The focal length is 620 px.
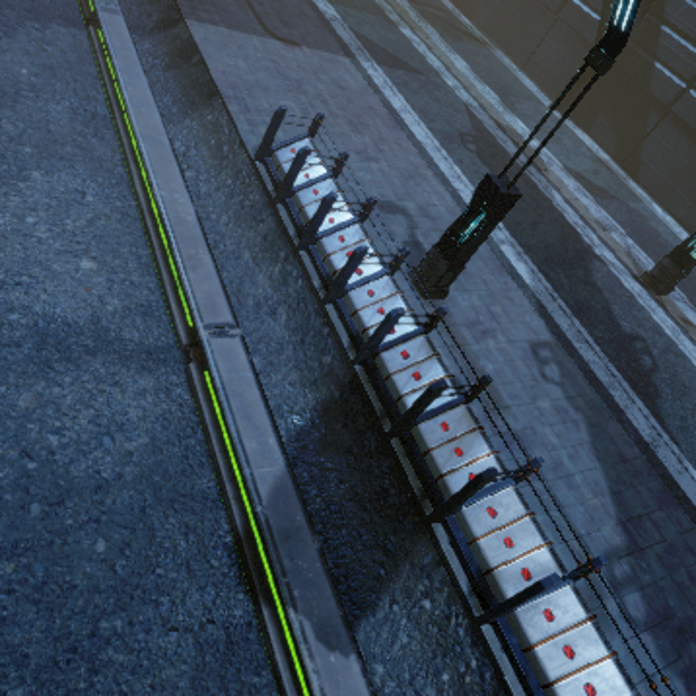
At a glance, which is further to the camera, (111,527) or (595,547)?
(595,547)

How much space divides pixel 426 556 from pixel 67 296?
20.5 feet

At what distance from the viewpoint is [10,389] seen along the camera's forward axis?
7869 millimetres

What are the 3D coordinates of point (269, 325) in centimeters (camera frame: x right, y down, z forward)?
(-133, -43, 1023)

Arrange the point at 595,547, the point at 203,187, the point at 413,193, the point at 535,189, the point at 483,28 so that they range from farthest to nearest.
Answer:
the point at 483,28
the point at 535,189
the point at 413,193
the point at 203,187
the point at 595,547

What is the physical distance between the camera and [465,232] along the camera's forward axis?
10878 millimetres

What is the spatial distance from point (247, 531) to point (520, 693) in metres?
3.46

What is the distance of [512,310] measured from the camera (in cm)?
1241

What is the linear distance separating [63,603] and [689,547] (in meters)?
8.93

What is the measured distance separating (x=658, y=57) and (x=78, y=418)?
20.6 metres

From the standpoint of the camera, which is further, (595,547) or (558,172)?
(558,172)

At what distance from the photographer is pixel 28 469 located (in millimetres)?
7428

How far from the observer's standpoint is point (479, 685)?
7.69 metres

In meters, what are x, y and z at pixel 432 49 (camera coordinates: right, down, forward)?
(2.95, -10.54, 20.86)

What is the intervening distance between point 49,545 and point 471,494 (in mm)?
4875

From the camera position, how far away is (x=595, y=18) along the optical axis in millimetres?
21149

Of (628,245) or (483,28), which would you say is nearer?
(628,245)

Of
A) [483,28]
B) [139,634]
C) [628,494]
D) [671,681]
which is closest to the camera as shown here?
[139,634]

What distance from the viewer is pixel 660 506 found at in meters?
10.7

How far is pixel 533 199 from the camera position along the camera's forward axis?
53.5ft

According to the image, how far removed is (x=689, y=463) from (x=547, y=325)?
3.30 meters

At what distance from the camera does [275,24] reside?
16344 mm

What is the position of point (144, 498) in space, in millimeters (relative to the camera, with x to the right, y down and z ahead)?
(-2558, 1818, 7912)
